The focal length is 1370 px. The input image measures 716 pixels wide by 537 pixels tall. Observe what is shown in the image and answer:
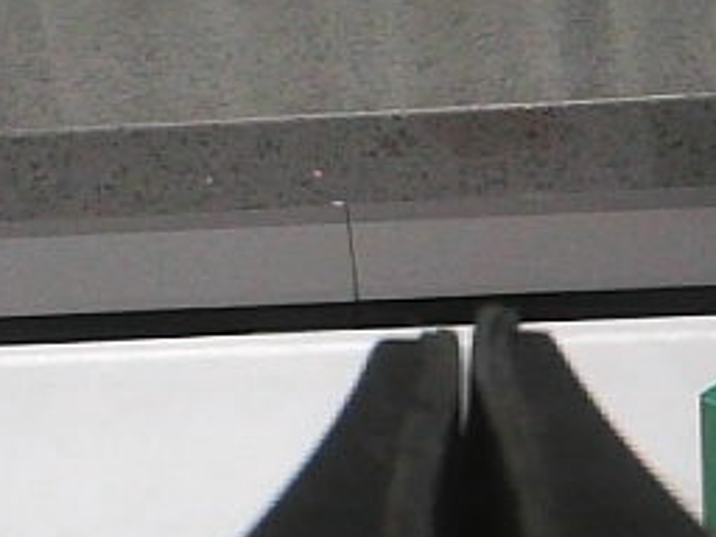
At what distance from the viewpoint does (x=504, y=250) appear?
1.871 ft

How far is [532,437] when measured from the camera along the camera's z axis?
0.099 metres

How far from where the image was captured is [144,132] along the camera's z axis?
1.831 feet

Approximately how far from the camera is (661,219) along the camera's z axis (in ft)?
1.810

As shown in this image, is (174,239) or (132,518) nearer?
(132,518)

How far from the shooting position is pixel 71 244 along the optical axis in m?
0.595

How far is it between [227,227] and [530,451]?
490 millimetres

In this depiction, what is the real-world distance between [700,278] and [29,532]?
10.86 inches

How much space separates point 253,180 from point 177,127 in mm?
37

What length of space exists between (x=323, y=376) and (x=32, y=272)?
0.140m

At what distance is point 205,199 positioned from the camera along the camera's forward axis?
0.571m

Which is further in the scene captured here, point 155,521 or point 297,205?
point 297,205

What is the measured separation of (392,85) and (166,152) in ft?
0.317

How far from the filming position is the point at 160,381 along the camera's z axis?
1.873ft

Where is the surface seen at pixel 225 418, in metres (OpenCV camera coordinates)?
(-0.050, 0.056, 0.539)

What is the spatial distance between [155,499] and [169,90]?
18.5 centimetres

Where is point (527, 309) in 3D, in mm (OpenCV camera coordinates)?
(72, 17, 583)

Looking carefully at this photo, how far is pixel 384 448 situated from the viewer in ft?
0.324

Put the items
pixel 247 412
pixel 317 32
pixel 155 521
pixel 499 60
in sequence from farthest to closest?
pixel 317 32 > pixel 499 60 > pixel 247 412 > pixel 155 521

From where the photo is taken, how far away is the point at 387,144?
0.546 meters

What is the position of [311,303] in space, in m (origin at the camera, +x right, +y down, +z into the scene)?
(-0.020, 0.015, 0.598)

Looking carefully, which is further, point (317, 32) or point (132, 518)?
point (317, 32)

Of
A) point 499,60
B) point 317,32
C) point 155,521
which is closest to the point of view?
point 155,521
